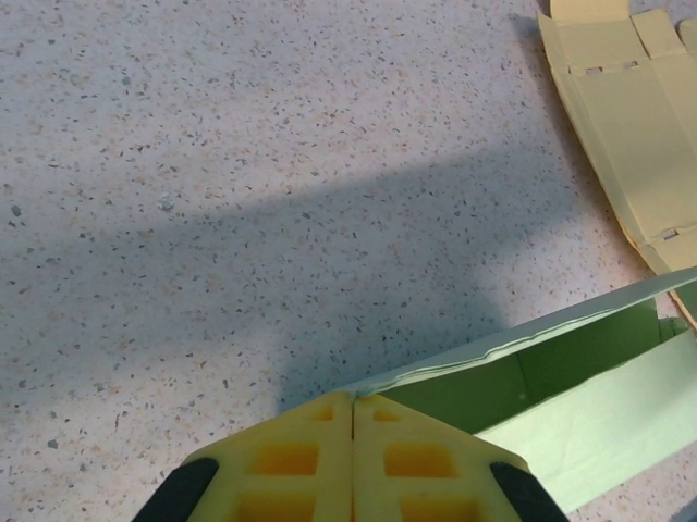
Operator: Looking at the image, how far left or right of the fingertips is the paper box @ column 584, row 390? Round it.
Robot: Right 7 cm.
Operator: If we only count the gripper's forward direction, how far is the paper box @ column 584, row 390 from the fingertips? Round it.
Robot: 3 cm.
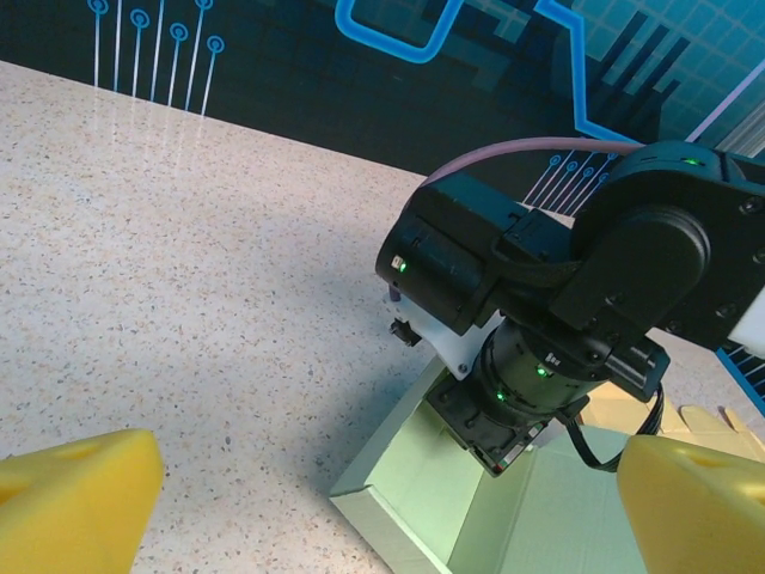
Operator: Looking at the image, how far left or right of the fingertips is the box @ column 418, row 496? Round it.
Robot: Right 2 cm.
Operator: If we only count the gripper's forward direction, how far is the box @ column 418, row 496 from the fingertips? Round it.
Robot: 14 cm.
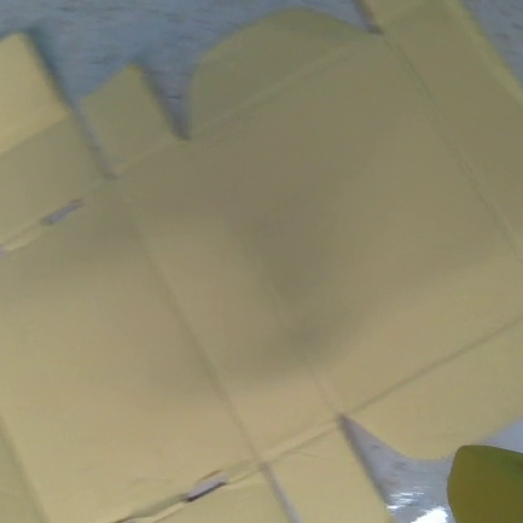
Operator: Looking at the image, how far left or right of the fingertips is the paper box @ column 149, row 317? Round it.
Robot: Left 3 cm.
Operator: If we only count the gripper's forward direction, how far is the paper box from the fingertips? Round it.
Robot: 12 cm.
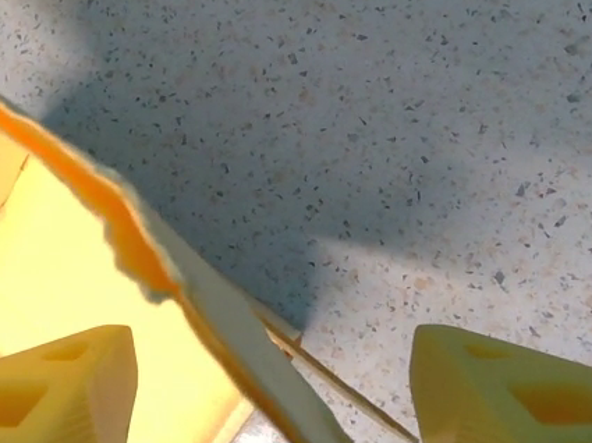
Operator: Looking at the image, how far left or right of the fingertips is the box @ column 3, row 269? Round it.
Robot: Left 12 cm.
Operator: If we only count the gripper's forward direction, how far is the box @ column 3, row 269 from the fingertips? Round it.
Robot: 13 cm.
